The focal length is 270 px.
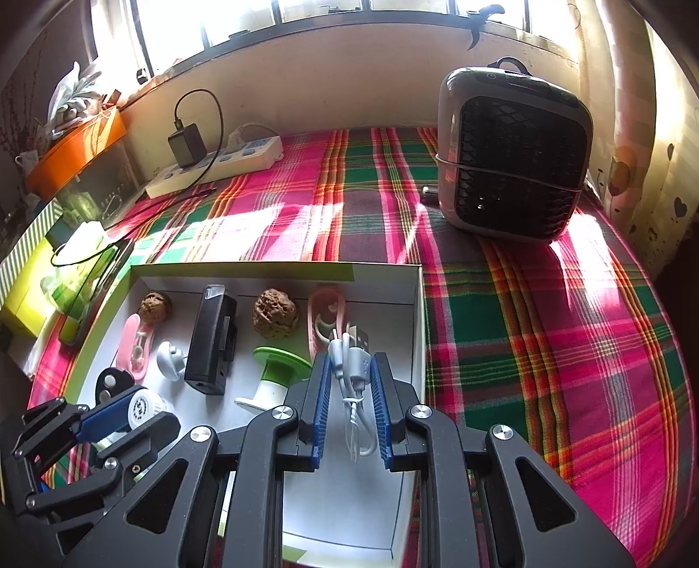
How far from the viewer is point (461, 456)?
0.058 meters

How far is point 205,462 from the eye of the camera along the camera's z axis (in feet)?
0.177

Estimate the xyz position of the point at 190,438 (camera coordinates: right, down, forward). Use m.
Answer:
(-0.046, 0.043, 0.061)

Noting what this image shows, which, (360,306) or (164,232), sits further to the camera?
(164,232)

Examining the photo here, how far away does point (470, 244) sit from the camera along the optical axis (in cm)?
19.3

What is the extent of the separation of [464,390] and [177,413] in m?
0.173

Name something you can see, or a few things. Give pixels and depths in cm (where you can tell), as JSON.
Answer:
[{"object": "coiled white USB cable", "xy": [354, 371]}, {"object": "grey heater", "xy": [513, 157], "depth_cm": 13.3}]

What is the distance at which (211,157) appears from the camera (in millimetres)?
350

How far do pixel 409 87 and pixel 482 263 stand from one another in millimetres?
341

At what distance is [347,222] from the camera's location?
0.227m

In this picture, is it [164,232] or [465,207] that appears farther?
[164,232]

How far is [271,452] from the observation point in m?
0.061

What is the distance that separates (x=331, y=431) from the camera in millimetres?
123

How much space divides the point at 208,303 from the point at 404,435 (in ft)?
0.440

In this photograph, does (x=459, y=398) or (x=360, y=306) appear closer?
(x=459, y=398)

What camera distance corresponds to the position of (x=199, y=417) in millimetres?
132

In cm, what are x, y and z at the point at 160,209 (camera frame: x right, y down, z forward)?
(-28.9, -12.9, 32.8)

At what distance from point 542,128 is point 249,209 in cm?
27.3
